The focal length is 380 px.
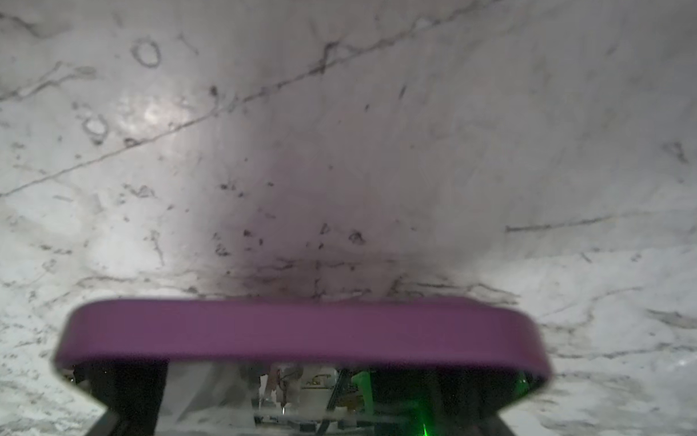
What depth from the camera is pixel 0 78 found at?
6.8cm

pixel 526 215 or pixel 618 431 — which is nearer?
pixel 526 215

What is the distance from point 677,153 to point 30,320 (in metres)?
0.190

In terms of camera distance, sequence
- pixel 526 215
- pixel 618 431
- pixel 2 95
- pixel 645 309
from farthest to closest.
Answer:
pixel 618 431, pixel 645 309, pixel 526 215, pixel 2 95

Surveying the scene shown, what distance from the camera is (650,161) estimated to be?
0.095 m

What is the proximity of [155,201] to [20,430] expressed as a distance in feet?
0.607

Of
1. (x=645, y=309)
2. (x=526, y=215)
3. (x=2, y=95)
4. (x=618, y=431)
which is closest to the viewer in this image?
(x=2, y=95)

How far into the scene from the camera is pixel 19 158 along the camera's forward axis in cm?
8.1

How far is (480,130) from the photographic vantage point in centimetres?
8.6

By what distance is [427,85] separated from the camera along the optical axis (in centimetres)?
7.8

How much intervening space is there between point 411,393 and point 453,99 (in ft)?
0.181

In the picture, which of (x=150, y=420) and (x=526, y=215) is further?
(x=526, y=215)

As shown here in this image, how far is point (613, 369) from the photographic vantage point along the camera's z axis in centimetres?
15.7

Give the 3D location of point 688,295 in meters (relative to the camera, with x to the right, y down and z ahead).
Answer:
(0.096, 0.020, 0.129)

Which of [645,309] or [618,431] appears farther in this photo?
[618,431]

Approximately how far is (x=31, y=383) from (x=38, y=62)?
14.8 cm

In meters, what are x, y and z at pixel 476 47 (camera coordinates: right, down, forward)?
(0.023, -0.030, 0.074)

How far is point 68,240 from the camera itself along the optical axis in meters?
0.099

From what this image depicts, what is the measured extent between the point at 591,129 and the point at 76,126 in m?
0.112

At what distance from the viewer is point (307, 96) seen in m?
0.077

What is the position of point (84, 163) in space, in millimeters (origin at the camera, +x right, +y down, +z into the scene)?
(-64, -12, 83)

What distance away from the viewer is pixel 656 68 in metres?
0.081
